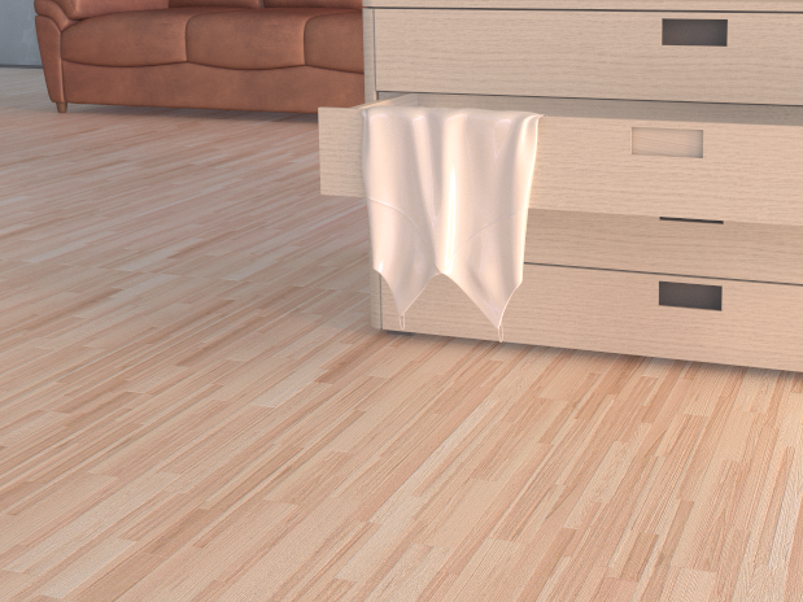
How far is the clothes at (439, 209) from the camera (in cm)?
178.5
